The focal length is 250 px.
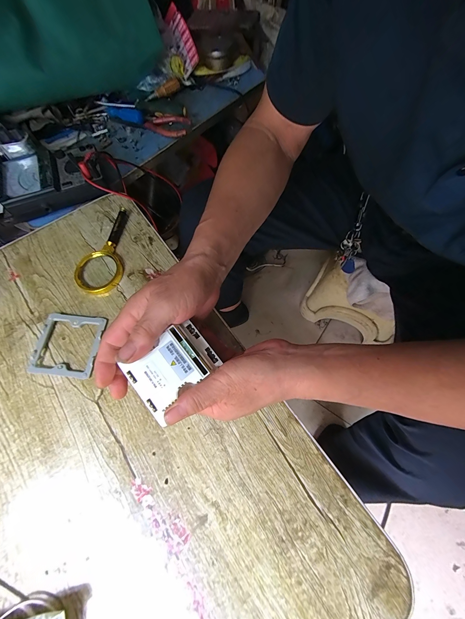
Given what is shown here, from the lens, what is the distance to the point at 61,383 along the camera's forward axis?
12.98 inches

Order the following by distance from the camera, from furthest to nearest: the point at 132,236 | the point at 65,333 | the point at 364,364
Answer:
1. the point at 132,236
2. the point at 65,333
3. the point at 364,364

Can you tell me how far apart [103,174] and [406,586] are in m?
0.692

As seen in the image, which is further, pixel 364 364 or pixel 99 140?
pixel 99 140

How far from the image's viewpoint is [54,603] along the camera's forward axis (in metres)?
0.249

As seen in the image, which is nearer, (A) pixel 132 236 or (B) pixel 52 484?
(B) pixel 52 484

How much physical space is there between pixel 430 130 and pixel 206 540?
0.450 metres

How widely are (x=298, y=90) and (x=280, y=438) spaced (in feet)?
1.310

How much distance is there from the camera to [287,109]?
0.301m

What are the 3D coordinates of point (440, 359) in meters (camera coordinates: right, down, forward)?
(0.190, 0.046, 0.231)

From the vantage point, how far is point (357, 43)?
0.773ft

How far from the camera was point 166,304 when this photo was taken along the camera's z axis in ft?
0.768

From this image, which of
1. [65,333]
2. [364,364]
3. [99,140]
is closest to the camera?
[364,364]

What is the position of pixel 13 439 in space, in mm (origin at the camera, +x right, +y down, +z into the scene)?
(-266, 158, 306)

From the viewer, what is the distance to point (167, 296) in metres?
0.235

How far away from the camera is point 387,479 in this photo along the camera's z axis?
0.368 metres

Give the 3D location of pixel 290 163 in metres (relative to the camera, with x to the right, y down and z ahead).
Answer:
(0.085, -0.215, 0.370)

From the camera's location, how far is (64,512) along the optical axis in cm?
27.7

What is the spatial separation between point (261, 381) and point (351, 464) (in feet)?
1.212

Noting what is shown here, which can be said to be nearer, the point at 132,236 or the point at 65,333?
the point at 65,333

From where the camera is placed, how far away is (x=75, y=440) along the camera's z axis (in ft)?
0.995

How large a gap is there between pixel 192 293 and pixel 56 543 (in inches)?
11.89

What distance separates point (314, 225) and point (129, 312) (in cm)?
35.9
